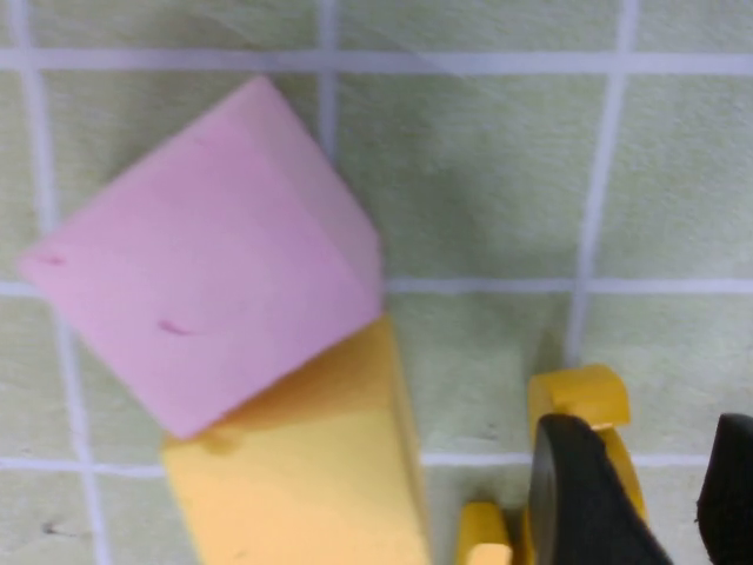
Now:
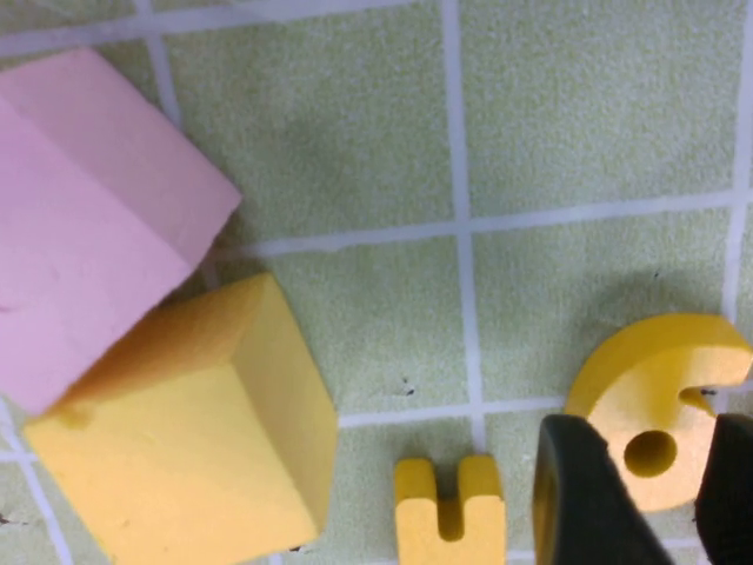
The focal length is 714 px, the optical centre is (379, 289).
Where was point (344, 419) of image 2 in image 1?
[424, 457]
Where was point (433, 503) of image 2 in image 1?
[509, 549]
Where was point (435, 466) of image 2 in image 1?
[504, 511]
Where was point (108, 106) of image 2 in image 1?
[292, 138]
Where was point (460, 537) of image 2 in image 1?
out of view
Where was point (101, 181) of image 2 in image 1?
[321, 226]
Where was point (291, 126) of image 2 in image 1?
[438, 172]
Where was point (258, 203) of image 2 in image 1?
[388, 241]
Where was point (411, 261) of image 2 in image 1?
[524, 313]
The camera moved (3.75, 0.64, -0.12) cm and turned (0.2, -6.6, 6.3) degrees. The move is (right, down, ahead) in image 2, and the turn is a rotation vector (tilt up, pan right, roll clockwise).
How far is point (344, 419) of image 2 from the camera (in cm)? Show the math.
In image 1: (424, 457)
Lens distortion: small
Without the rotation = (424, 457) rotated by (-0.2, 6.6, -6.3) degrees = (526, 452)
Shift in x = 526 − 344 = 182 px
Pixels from centre = 526 − 379 = 147 px
Depth = (focal length × move right − pixels from centre × move ahead) ÷ shift = (714 × 3.75 − 147 × (-0.12)) ÷ 182 = (2677.5 − (-17.64)) ÷ 182 = 2695.14 ÷ 182 = 14.8 cm
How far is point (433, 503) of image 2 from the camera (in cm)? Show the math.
In image 1: (509, 549)
Lens distortion: small
Without the rotation = (509, 549) rotated by (-0.2, 6.6, -6.3) degrees = (625, 539)
Shift in x = 625 − 433 = 192 px
Pixels from centre = 625 − 379 = 246 px
Depth = (focal length × move right − pixels from centre × move ahead) ÷ shift = (714 × 3.75 − 246 × (-0.12)) ÷ 192 = (2677.5 − (-29.52)) ÷ 192 = 2707.02 ÷ 192 = 14.1 cm
